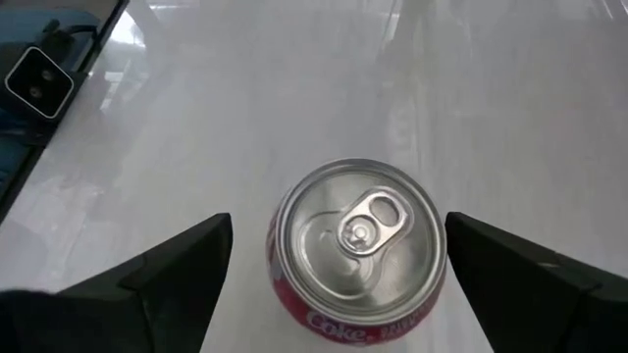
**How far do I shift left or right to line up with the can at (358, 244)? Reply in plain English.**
0.4 centimetres to the right to line up with the can at (358, 244).

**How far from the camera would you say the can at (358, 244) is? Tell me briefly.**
About 9.9 centimetres.

